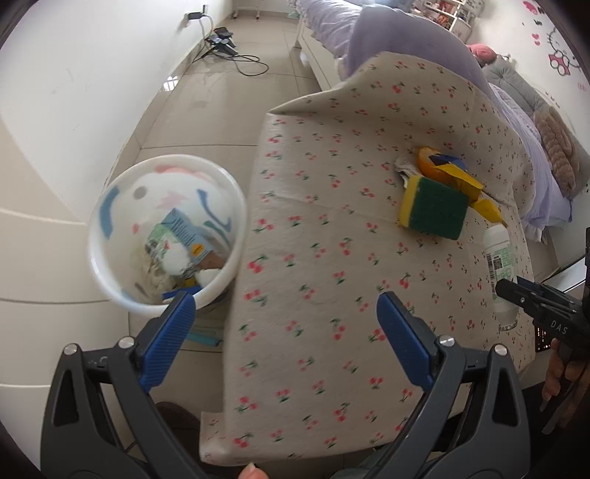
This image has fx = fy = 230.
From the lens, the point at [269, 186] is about 9.0 in away.
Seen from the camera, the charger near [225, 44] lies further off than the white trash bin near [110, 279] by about 29.8 in.
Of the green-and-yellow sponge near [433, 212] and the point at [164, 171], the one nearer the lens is the green-and-yellow sponge near [433, 212].
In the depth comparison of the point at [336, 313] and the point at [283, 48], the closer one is the point at [336, 313].
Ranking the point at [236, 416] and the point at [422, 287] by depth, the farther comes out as the point at [422, 287].
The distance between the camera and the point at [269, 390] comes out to 5.8 in.
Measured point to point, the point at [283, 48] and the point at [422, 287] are 65.6 in apart.
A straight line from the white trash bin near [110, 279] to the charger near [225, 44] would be 54.0 in long.
